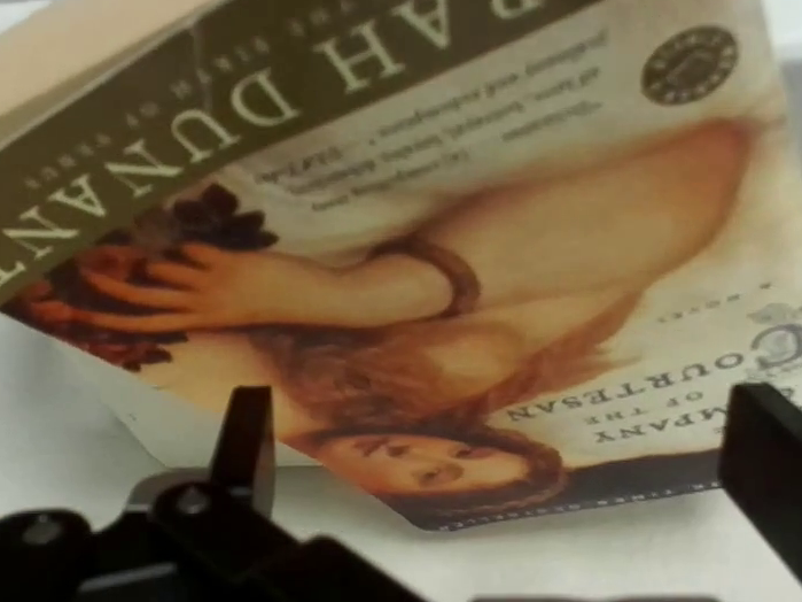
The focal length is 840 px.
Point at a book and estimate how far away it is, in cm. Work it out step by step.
Position in the image: (414, 200)
Edges: (12, 315), (793, 138)
Span in the image = √((793 - 12)² + (315 - 138)²) = 801 px
Actual span ≈ 13.6 cm
Distance from the camera = focal length × actual span / span in the image = 840 × 13.6 / 801 = 14.3 cm
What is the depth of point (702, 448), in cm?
20.9
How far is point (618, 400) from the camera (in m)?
0.193
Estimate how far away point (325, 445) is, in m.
0.212
